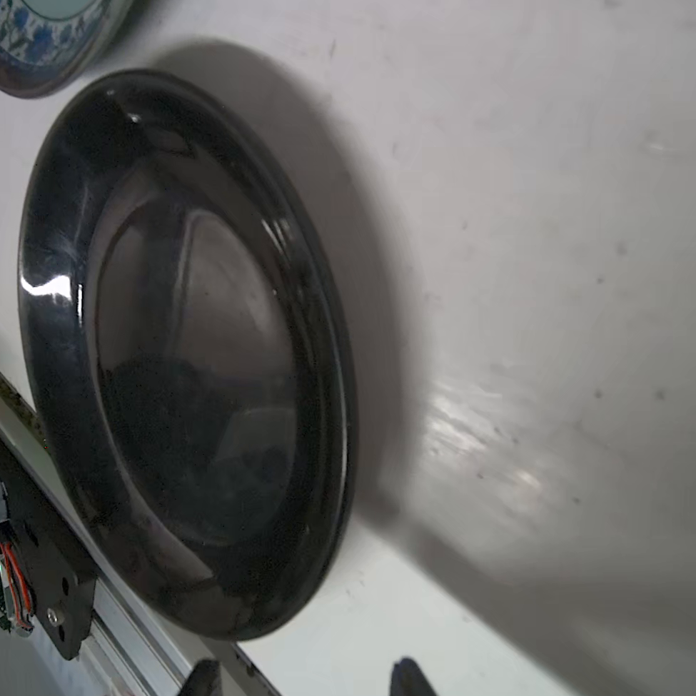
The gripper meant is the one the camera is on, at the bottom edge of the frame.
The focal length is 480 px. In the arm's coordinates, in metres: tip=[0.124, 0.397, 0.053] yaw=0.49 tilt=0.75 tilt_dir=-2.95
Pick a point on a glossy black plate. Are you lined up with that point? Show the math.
Glossy black plate: pixel (186, 348)
Spot straight below the gripper: (394, 593)
Offset right in the picture ≈ -0.063 m
Offset up in the picture ≈ 0.053 m
Picture right, in the arm's axes = (cos(yaw), sin(yaw)) = (cos(0.49), sin(0.49)) = (0.882, 0.471)
Picture up, in the arm's axes = (-sin(yaw), cos(yaw)) = (-0.471, 0.882)
Move = offset right × picture right + offset up × picture up = -0.063 × (0.882, 0.471) + 0.053 × (-0.471, 0.882) = (-0.081, 0.017) m
Target = tip + move = (0.124, 0.397) + (-0.081, 0.017) = (0.043, 0.414) m
Length of the move = √((-0.081)² + 0.017²) = 0.083 m
Lined up (within 0.02 m)? 0.083 ≥ 0.02, so no
